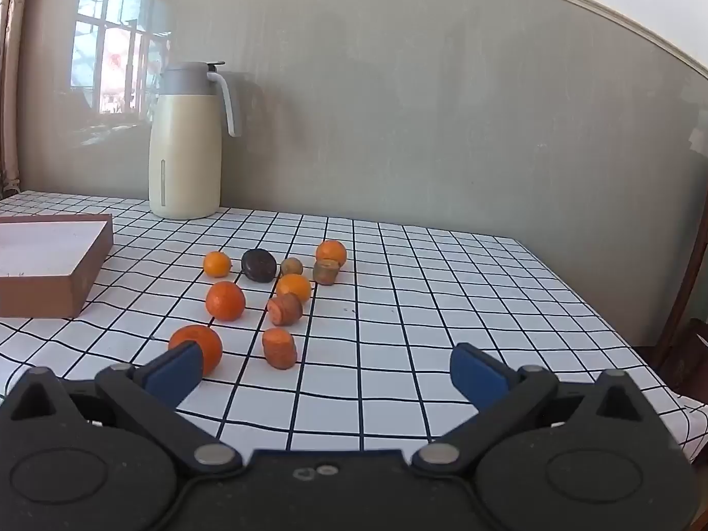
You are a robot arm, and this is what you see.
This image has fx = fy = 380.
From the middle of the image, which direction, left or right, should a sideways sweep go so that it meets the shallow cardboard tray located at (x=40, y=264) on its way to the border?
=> left
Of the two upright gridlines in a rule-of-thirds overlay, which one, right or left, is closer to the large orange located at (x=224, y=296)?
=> left
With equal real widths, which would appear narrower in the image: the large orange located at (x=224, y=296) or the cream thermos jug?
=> the cream thermos jug
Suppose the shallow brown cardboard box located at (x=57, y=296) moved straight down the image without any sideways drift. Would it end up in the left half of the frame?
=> yes
